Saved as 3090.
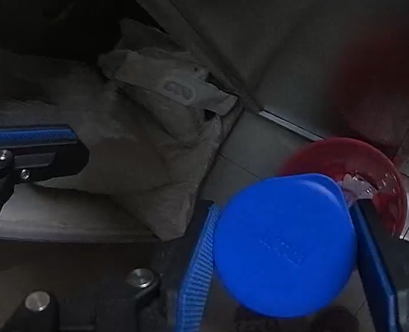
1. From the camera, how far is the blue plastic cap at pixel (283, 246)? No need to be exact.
99 millimeters
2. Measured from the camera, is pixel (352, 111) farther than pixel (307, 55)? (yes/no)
Yes
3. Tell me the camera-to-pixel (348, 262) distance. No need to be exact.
93 millimeters
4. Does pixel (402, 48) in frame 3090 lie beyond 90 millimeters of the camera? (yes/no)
Yes
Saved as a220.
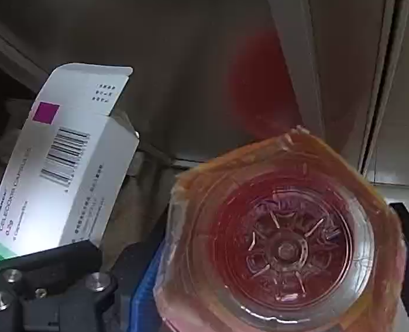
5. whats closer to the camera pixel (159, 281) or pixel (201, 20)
Pixel (159, 281)
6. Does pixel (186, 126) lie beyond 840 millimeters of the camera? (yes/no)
No
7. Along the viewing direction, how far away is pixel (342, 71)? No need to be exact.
240 millimeters
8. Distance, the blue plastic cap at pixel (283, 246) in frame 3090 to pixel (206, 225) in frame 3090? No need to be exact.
23 millimeters
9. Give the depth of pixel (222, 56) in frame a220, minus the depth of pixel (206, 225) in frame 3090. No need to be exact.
150 millimeters
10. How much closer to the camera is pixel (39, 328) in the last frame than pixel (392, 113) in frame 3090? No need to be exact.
246 millimeters
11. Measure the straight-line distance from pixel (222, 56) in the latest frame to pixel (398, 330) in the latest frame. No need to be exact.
643 millimeters
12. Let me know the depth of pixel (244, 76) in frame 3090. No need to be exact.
519 millimeters
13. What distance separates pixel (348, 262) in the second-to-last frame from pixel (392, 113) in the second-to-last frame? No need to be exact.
279 millimeters
